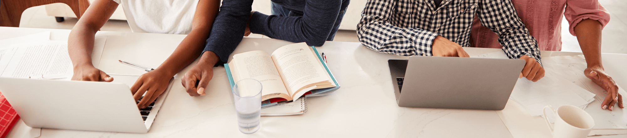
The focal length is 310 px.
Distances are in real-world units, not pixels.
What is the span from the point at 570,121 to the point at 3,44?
56.0 inches

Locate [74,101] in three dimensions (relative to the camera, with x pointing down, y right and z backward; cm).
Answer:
(6, -42, -55)

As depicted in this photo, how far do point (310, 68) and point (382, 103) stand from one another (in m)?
0.20

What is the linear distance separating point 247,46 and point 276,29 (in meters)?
0.11

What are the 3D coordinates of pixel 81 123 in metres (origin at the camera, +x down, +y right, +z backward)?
(0.11, -0.45, -0.59)

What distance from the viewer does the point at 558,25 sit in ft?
3.77

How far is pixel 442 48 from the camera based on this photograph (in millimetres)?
851

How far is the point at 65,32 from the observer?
98 centimetres

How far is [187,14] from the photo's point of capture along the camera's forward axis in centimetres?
108

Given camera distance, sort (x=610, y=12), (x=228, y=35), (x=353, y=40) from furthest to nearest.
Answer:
(x=610, y=12)
(x=353, y=40)
(x=228, y=35)

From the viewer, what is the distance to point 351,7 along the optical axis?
2.20m

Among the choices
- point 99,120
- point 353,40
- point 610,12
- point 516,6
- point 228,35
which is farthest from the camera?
point 610,12

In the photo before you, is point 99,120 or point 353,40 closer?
point 99,120

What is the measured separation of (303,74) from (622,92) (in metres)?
0.80

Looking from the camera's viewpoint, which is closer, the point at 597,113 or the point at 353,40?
the point at 597,113

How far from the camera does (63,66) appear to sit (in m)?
0.80

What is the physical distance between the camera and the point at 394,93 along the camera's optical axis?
2.50ft

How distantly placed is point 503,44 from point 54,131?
4.05 feet

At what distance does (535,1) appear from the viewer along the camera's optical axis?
1062 millimetres

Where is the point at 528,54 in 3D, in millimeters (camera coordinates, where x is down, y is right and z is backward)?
(-42, 643, -922)

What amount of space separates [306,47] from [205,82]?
0.28m

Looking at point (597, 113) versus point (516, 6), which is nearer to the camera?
point (597, 113)

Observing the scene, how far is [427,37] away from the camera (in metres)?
0.88
